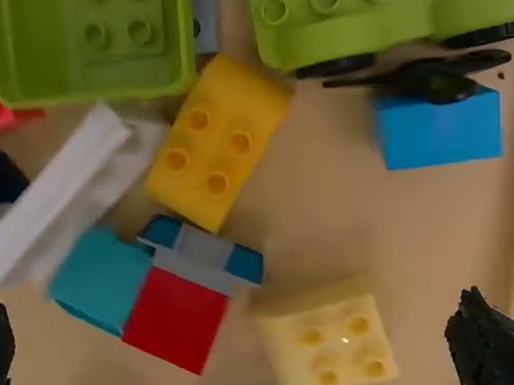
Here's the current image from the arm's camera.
Prompt: need to line up on the glossy blue block at (420, 134), how much each way
Roughly is fine. Write numbers in words.
Response: Six centimetres to the right / two centimetres up.

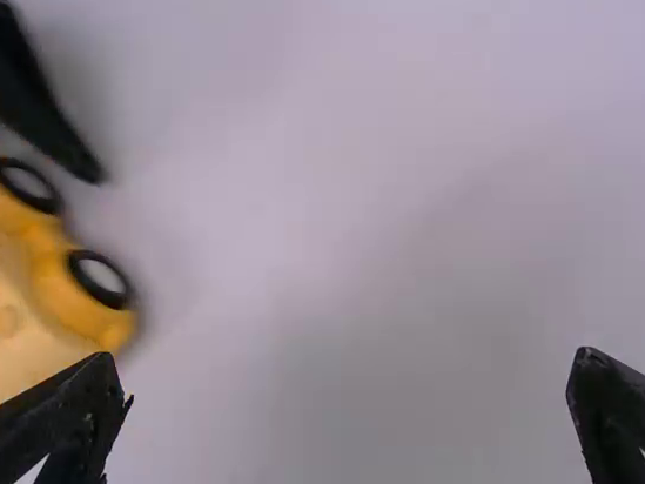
Prompt: need to line up on the black-edged wheel at (15, 175), how much each way
Roughly is fine. Write numbers in words.
Response: Twelve centimetres to the left / one centimetre up.

